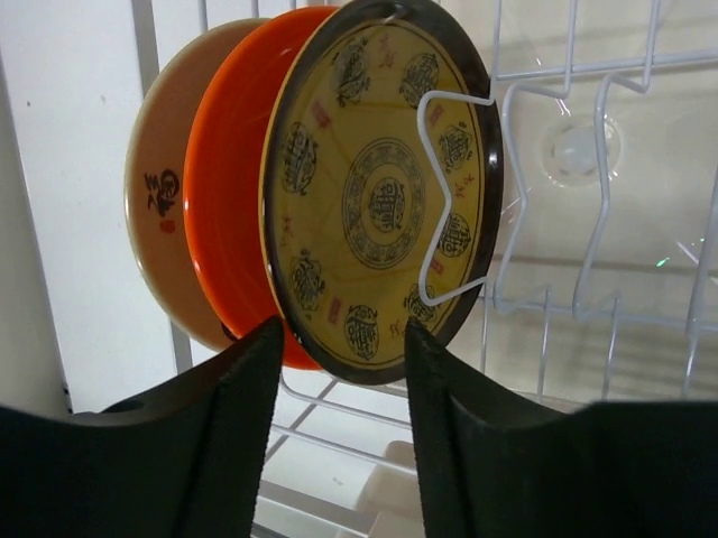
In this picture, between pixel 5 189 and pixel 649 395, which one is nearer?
pixel 649 395

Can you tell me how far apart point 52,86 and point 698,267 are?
55.0 cm

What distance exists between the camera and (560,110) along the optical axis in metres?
0.225

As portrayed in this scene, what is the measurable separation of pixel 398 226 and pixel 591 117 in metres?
0.121

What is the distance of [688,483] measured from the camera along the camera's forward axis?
0.030 meters

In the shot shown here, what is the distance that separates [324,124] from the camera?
14.5cm

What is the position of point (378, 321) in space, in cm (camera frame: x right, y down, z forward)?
(0.8, 2.0, 17.9)

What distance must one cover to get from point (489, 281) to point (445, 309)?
5.9 cm

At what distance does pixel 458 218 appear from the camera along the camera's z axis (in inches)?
8.43

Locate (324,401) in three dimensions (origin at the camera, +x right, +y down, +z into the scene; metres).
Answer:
(-0.028, 0.105, 0.358)

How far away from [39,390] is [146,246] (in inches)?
22.37

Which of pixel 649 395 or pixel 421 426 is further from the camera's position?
pixel 649 395

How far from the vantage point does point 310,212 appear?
0.147m

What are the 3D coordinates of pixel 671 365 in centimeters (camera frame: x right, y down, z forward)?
(16.0, 4.8, 22.3)

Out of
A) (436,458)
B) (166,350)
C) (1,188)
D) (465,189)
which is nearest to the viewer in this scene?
(436,458)

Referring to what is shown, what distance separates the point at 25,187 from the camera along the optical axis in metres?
0.529

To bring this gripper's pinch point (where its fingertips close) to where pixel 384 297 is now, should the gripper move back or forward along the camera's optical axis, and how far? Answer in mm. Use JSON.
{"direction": "forward", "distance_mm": 32}

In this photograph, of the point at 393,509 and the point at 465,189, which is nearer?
the point at 393,509

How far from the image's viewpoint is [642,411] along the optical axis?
0.110 feet

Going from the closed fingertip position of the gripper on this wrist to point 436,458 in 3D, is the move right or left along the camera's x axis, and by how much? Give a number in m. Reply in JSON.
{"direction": "right", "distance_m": 0.019}

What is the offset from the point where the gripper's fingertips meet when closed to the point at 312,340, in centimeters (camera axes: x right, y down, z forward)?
(-1.0, 0.6, 0.1)

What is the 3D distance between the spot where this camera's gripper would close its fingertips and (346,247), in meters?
0.031

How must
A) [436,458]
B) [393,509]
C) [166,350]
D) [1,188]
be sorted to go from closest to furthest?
[436,458]
[393,509]
[166,350]
[1,188]

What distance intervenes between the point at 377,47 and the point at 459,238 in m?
0.098

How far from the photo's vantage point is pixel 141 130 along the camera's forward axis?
0.495ft

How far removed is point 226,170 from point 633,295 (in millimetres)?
208

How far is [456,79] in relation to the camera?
0.626ft
